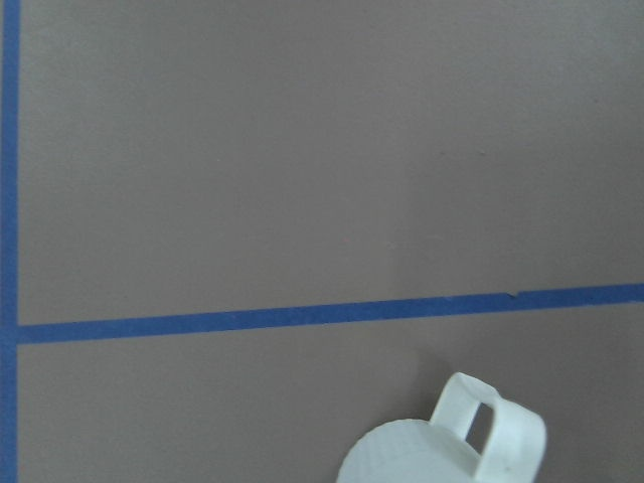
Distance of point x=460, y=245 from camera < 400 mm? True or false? true
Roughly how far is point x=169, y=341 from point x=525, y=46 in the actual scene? Looks like 251 mm.
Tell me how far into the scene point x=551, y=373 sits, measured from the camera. Around 240 mm.
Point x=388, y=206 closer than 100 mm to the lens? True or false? false
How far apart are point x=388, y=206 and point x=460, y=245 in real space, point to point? Close to 43 mm.
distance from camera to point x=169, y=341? Approximately 248 mm.
